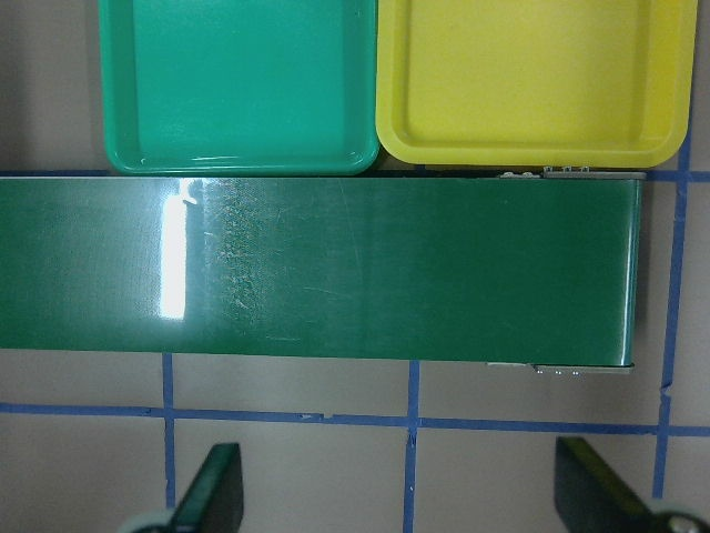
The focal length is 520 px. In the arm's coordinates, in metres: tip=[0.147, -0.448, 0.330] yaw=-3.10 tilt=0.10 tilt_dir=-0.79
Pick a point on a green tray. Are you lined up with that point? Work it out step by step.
Green tray: pixel (250, 88)
Spot straight below the gripper: (395, 324)
Error right in the image ≈ -0.131 m
Error up in the image ≈ 0.217 m
Image right, in the arm's axes = (cos(yaw), sin(yaw)) = (cos(-3.10), sin(-3.10)) = (-0.999, -0.042)
Image up, in the arm's axes = (-sin(yaw), cos(yaw)) = (0.042, -0.999)
Move = error right × image right + error up × image up = -0.131 × (-0.999, -0.042) + 0.217 × (0.042, -0.999) = (0.140, -0.211) m
Target = tip + move = (0.147, -0.448) + (0.140, -0.211) = (0.287, -0.659) m
Distance to move = √(0.140² + (-0.211)²) = 0.253 m
Lined up (within 0.02 m)? 0.253 ≥ 0.02, so no
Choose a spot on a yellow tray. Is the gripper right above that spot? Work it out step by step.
Yellow tray: pixel (489, 82)
Spot straight below the gripper: (395, 324)
Error right in the image ≈ 0.090 m
Error up in the image ≈ 0.211 m
Image right, in the arm's axes = (cos(yaw), sin(yaw)) = (cos(-3.10), sin(-3.10)) = (-0.999, -0.042)
Image up, in the arm's axes = (-sin(yaw), cos(yaw)) = (0.042, -0.999)
Move = error right × image right + error up × image up = 0.090 × (-0.999, -0.042) + 0.211 × (0.042, -0.999) = (-0.081, -0.215) m
Target = tip + move = (0.147, -0.448) + (-0.081, -0.215) = (0.066, -0.663) m
Distance to move = √((-0.081)² + (-0.215)²) = 0.230 m
Lined up (within 0.02 m)? 0.230 ≥ 0.02, so no
